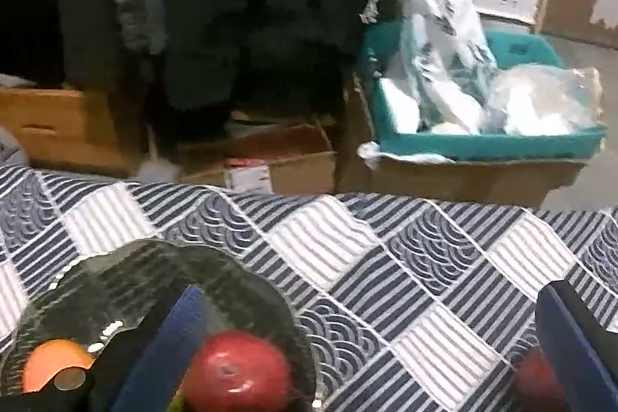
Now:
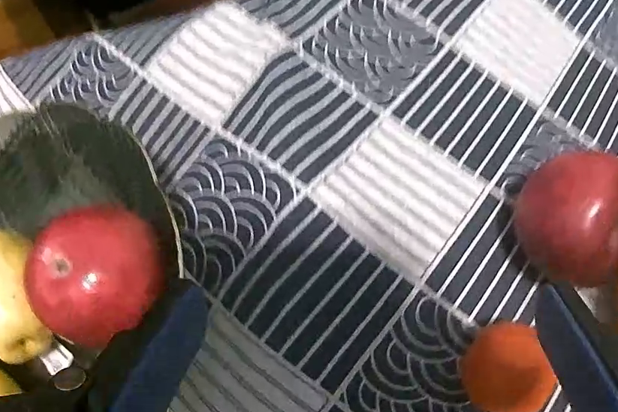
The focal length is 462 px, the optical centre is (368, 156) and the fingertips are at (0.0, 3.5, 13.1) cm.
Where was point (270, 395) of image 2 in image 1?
out of view
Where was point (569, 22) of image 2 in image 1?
[568, 243]
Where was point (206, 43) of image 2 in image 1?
[315, 226]
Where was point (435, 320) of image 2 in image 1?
out of view
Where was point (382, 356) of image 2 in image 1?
out of view
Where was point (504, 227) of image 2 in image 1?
[508, 383]
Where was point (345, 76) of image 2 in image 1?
[414, 270]
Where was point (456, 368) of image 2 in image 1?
out of view
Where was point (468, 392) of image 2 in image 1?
out of view
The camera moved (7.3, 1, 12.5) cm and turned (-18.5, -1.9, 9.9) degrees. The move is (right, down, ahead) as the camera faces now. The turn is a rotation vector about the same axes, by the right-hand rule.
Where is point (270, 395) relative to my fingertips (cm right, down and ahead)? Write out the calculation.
Match in image 1: out of view, so can't triangulate
Depth by eye ≈ 18.3 cm
Right of the camera ≈ -4.4 cm
Down from the camera ≈ 10.7 cm
Offset = (right, down, depth) − fingertips = (-4.4, 10.7, 18.3) − (0.0, 3.5, 13.1) = (-4.4, 7.2, 5.2) cm
If I closed now, would that point be between the fingertips? no
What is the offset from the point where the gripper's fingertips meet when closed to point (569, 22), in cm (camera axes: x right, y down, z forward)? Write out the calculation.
Match in image 1: (568, 243)
Lens distortion: too large to triangulate
Depth by eye ≈ 30.8 cm
Right of the camera ≈ 14.8 cm
Down from the camera ≈ -9.9 cm
Offset = (right, down, depth) − fingertips = (14.8, -9.9, 30.8) − (0.0, 3.5, 13.1) = (14.8, -13.4, 17.7) cm
If I closed now, would that point be between the fingertips? no
